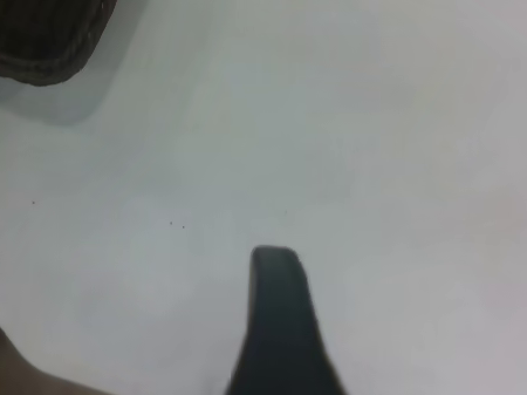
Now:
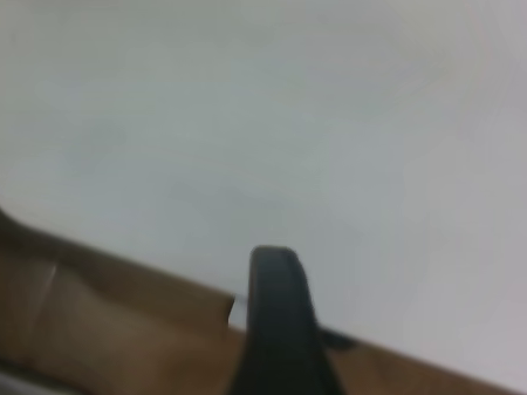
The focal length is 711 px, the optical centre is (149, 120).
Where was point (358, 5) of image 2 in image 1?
[321, 162]
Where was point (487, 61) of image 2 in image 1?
[433, 208]
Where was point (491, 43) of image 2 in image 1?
[435, 192]
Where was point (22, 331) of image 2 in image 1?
out of view
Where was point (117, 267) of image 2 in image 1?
out of view
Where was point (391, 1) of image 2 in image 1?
[348, 158]
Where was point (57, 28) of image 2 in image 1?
[67, 193]
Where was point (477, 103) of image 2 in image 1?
[425, 246]
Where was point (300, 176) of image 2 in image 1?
hidden
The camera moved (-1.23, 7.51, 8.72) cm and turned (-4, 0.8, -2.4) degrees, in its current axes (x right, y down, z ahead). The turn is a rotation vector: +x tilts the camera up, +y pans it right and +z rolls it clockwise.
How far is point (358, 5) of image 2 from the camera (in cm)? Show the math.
Match in image 1: (321, 162)
Lens distortion: small
Corrected for the turn = (321, 162) rotated by (4, -0.8, 2.4) degrees = (309, 119)
Parallax in y = 119 − 5 = 114 px
Pixels from centre = 119 − 120 = -1 px
Depth = (focal length × move down − pixels from centre × move ahead) / parallax = (711 × 7.51 − (-1) × 8.72) / 114 = (5339.61 − (-8.72)) / 114 = 5348.33 / 114 = 46.9 cm
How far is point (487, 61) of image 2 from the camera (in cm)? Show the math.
Match in image 1: (433, 208)
Lens distortion: small
Corrected for the turn = (433, 208) rotated by (4, -0.8, 2.4) degrees = (417, 169)
Parallax in y = 169 − 61 = 108 px
Pixels from centre = 169 − 120 = 49 px
Depth = (focal length × move down − pixels from centre × move ahead) / parallax = (711 × 7.51 − 49 × 8.72) / 108 = (5339.61 − 427.28) / 108 = 4912.33 / 108 = 45.5 cm
